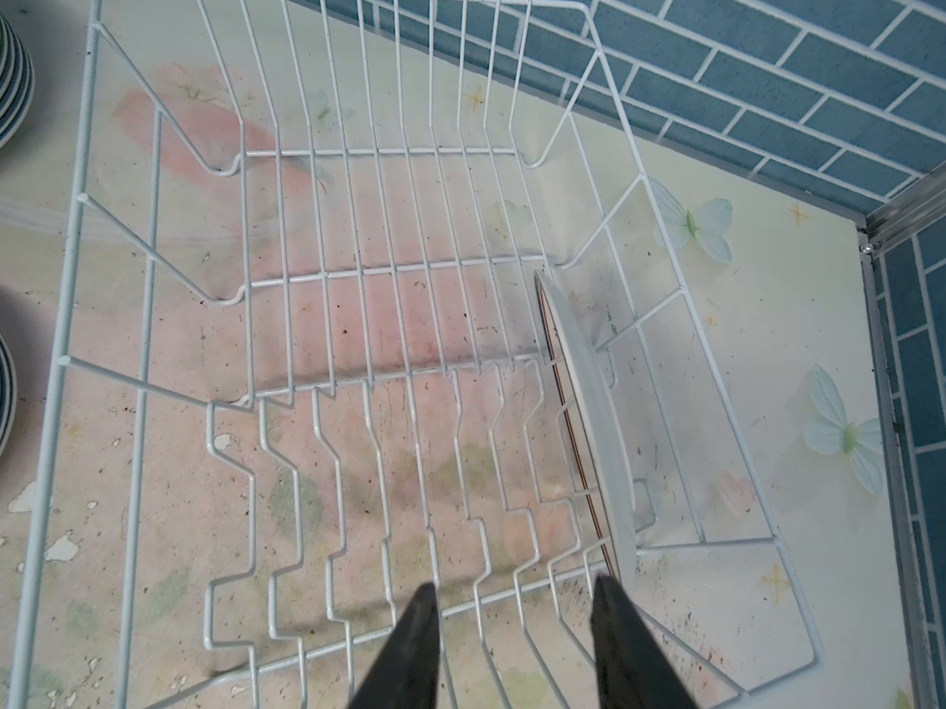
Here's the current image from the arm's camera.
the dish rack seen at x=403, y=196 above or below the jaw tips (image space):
above
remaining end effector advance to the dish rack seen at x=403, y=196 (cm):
35.4
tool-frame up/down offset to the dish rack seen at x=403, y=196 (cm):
up by 2.2
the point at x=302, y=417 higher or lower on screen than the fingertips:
higher
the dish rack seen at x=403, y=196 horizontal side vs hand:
left
